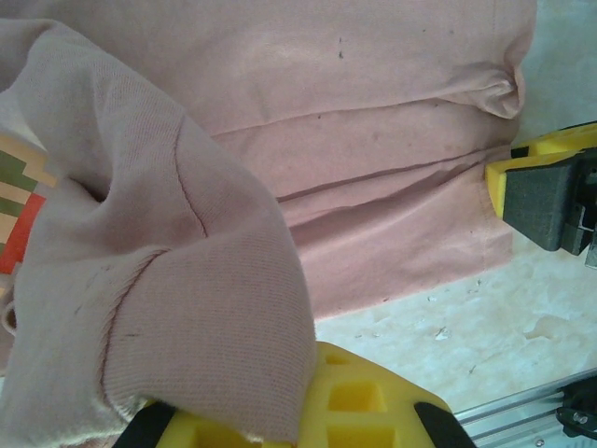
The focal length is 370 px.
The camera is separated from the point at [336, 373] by 7 cm.
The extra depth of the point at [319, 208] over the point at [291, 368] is 20 cm.
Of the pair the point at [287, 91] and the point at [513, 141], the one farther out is the point at [513, 141].
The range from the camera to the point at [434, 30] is 23 cm.
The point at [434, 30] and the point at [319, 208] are 14 cm apart.
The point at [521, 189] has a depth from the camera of 23 cm.
